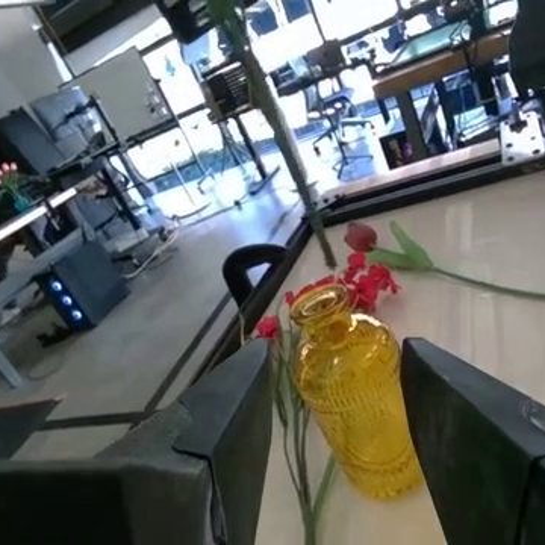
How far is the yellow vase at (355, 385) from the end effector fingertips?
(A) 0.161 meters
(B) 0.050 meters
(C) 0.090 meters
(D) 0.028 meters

(A)

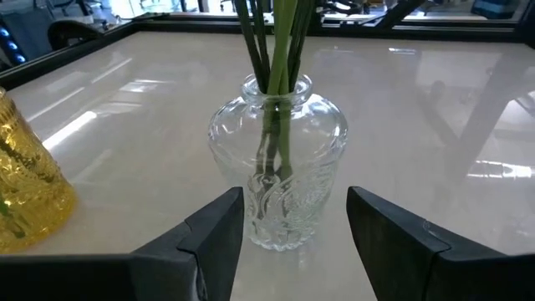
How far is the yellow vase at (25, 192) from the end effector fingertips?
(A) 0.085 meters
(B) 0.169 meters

(B)

